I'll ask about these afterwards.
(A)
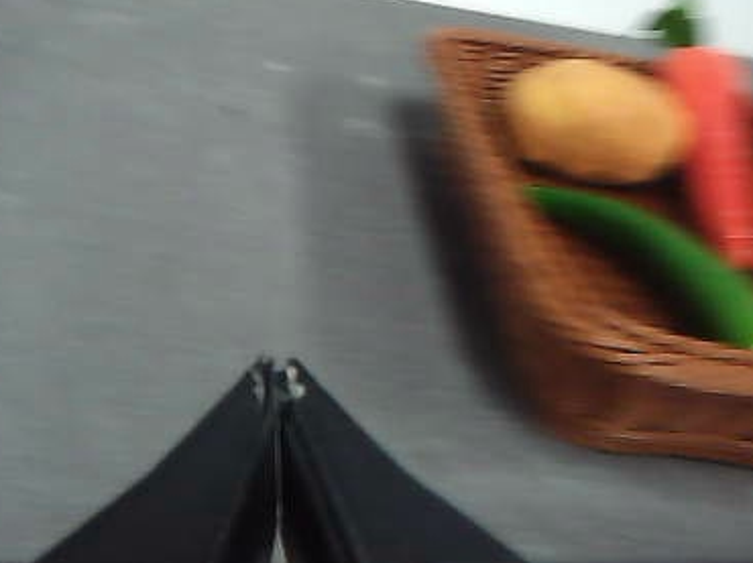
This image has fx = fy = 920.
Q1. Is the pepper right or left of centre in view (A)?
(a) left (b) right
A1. (b) right

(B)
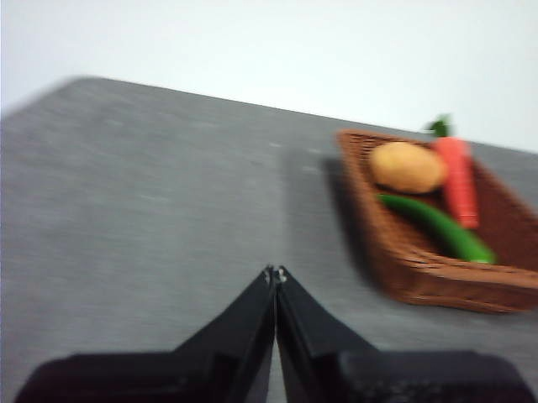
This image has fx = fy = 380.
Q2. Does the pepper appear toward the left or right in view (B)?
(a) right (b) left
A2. (a) right

